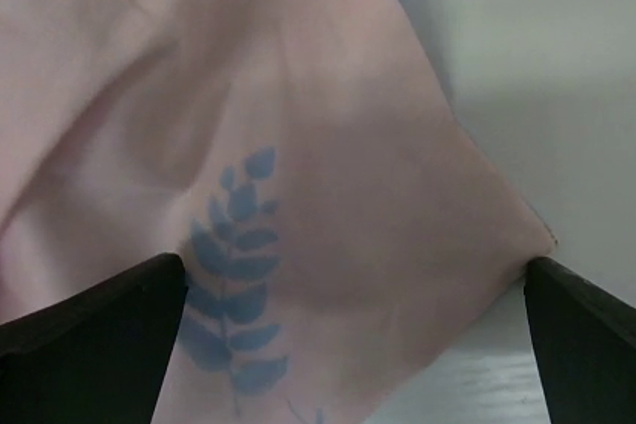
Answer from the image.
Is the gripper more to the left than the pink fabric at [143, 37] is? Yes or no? no
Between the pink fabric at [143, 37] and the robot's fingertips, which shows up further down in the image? The robot's fingertips are further down in the image.
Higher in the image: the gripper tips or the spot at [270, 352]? The gripper tips are higher in the image.
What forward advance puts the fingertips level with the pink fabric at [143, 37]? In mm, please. Something like 15 millimeters.
